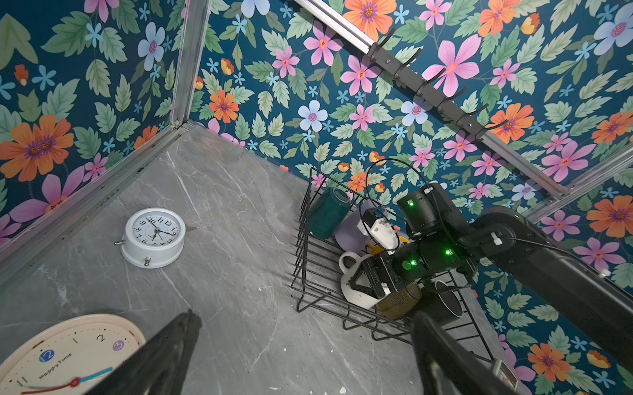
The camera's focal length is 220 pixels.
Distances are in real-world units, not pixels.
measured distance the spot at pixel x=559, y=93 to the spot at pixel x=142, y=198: 102 cm
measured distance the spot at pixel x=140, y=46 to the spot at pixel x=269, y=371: 60 cm
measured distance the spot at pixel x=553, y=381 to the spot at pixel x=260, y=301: 86 cm
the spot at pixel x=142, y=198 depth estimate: 42 cm
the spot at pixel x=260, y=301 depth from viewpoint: 41 cm
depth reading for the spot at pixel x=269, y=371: 34 cm
